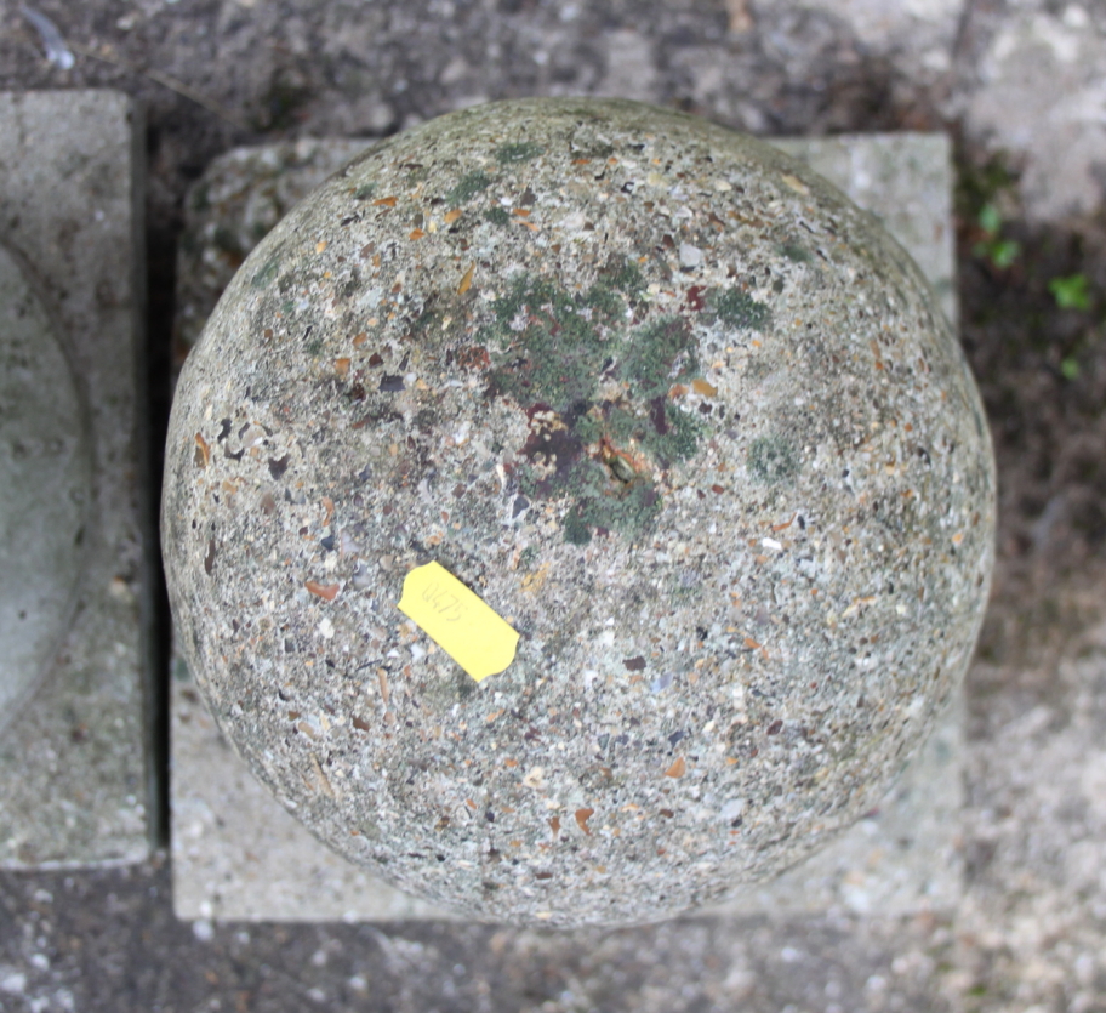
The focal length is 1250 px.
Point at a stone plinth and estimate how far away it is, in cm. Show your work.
Location: (811, 885)
Edge pixels: (181, 903), (945, 745)
Apparent span = √((945 − 181)² + (903 − 745)²) = 780 px
Real span ≈ 23.1 cm
Depth = focal length × real span / apparent span = 1250 × 23.1 / 780 = 37.0 cm
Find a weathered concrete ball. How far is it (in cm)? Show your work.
Location: (582, 506)
Edge pixels: (176, 421), (982, 603)
Apparent span = √((982 − 176)² + (603 − 421)²) = 826 px
Real span ≈ 16.1 cm
Depth = focal length × real span / apparent span = 1250 × 16.1 / 826 = 24.4 cm
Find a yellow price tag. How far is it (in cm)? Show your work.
Location: (459, 621)
Edge pixels: (408, 574), (506, 666)
Apparent span = √((506 − 408)² + (666 − 574)²) = 134 px
Real span ≈ 2.5 cm
Depth = focal length × real span / apparent span = 1250 × 2.5 / 134 = 23.3 cm
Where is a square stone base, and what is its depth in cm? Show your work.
Location: (329, 887)
Edge pixels: (177, 820), (953, 317)
Apparent span = √((953 − 177)² + (820 − 317)²) = 925 px
Real span ≈ 27.1 cm
Depth = focal length × real span / apparent span = 1250 × 27.1 / 925 = 36.6 cm
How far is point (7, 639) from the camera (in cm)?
33.3
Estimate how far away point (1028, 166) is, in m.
0.419
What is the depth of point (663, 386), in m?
0.235
